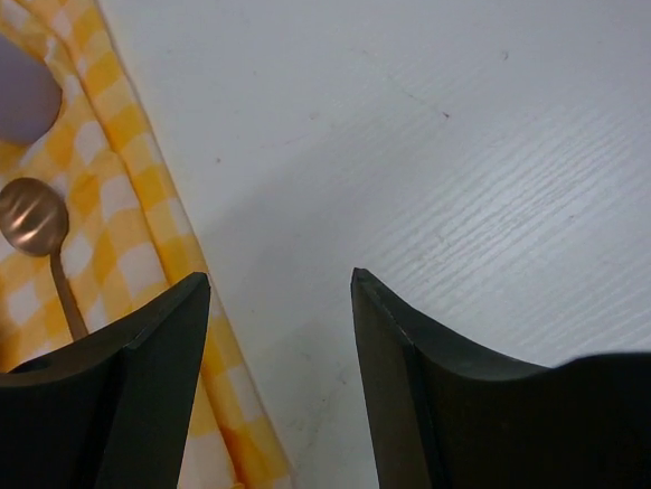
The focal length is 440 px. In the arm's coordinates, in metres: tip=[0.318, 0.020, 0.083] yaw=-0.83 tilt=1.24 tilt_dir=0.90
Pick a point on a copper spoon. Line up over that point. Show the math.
Copper spoon: at (30, 212)
Where the gripper would land: (340, 304)
Gap right in the image ≈ -0.190 m
Gap up in the image ≈ 0.067 m
Image right, in the arm's axes = (cos(yaw), sin(yaw)) = (cos(-0.83), sin(-0.83)) = (0.675, -0.738)
Image up, in the arm's axes = (-sin(yaw), cos(yaw)) = (0.738, 0.675)
Move = gap right × image right + gap up × image up = -0.190 × (0.675, -0.738) + 0.067 × (0.738, 0.675) = (-0.079, 0.185) m
Goal = tip + move = (0.318, 0.020) + (-0.079, 0.185) = (0.239, 0.205) m
Distance to move = √((-0.079)² + 0.185²) = 0.201 m
Already lined up (within 0.02 m)? 0.201 ≥ 0.02, so no
